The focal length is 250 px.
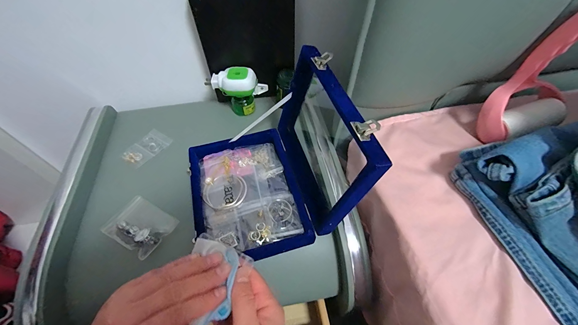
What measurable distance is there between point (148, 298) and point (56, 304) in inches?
9.24

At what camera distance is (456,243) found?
0.860ft

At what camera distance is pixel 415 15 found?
291mm

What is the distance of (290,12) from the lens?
422mm

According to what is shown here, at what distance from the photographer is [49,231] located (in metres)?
0.347

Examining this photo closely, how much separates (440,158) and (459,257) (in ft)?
0.400

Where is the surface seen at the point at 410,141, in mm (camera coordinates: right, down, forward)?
(165, -28, 340)

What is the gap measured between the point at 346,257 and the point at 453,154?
0.636ft

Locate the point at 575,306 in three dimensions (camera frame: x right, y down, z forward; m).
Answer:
(0.245, 0.124, 0.214)

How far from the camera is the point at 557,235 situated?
0.237 meters

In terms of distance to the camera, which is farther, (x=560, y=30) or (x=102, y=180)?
(x=102, y=180)

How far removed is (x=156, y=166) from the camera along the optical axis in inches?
17.40

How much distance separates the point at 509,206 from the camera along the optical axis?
0.259 meters

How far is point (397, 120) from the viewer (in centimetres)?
36.6

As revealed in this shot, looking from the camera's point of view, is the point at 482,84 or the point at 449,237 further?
the point at 482,84

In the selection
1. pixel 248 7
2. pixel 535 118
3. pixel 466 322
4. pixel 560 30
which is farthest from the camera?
pixel 248 7

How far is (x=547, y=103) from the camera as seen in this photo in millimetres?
318

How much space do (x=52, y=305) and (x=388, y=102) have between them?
52.7 centimetres

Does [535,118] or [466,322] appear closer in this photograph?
[466,322]

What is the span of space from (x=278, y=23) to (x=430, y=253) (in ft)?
1.353

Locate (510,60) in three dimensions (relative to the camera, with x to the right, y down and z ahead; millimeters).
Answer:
(271, -125, 306)

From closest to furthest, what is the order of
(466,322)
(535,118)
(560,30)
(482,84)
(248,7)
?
(466,322)
(560,30)
(535,118)
(482,84)
(248,7)

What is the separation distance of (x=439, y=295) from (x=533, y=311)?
0.242 ft
